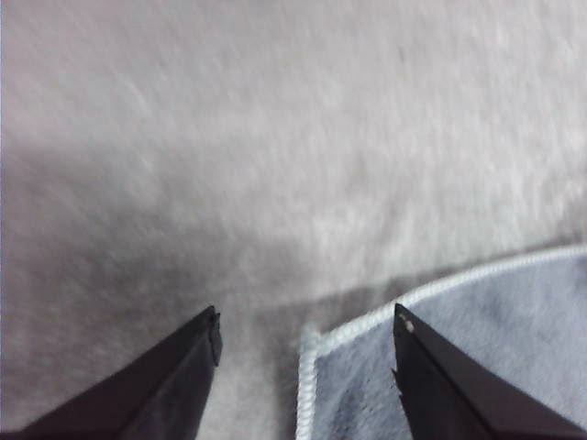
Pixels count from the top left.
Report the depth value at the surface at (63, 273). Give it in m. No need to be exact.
0.11 metres
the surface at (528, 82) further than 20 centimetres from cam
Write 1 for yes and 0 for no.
1
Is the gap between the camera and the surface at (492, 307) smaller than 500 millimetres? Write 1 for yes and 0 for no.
1
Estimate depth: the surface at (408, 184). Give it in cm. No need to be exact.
19 centimetres
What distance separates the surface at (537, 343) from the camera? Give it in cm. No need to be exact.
24 centimetres
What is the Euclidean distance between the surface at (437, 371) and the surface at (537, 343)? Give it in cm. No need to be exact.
18 centimetres
